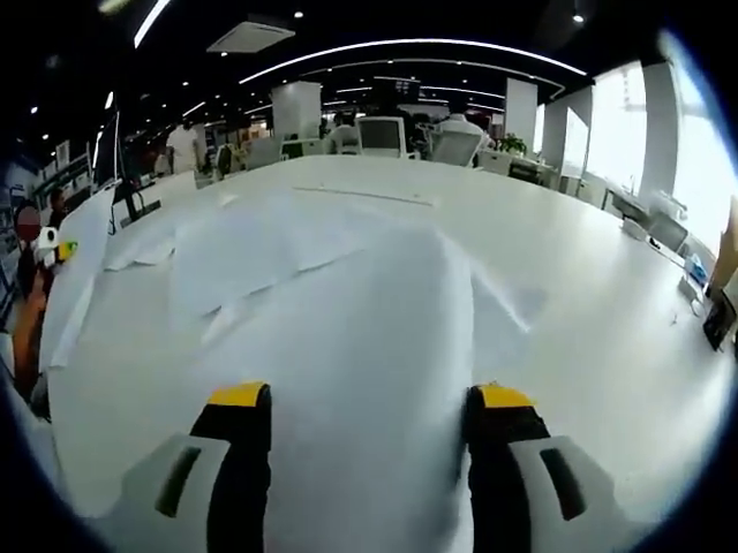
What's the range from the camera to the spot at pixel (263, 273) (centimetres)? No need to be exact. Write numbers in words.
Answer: twenty-one centimetres
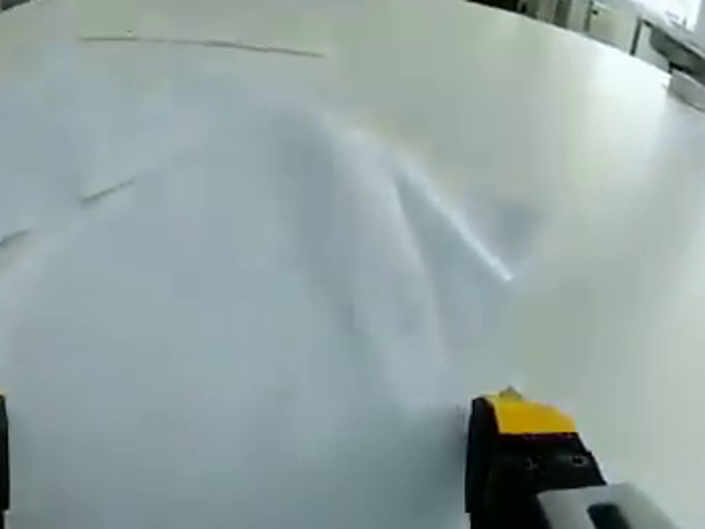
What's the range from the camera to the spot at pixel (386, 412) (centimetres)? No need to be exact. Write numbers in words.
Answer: thirteen centimetres
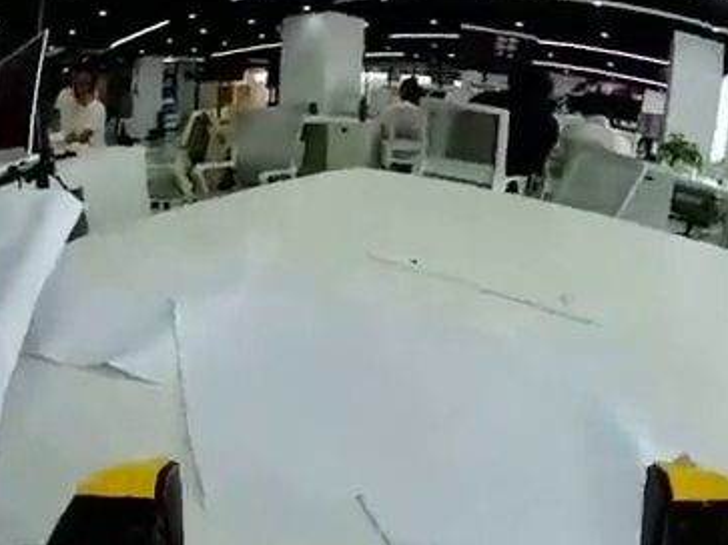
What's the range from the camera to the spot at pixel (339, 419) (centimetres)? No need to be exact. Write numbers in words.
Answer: twenty-eight centimetres
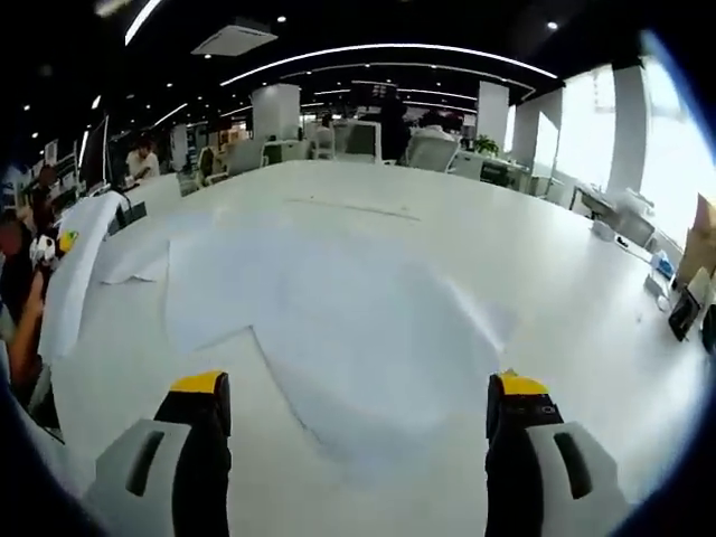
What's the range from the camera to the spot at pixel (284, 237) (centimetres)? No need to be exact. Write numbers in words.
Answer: thirty-two centimetres
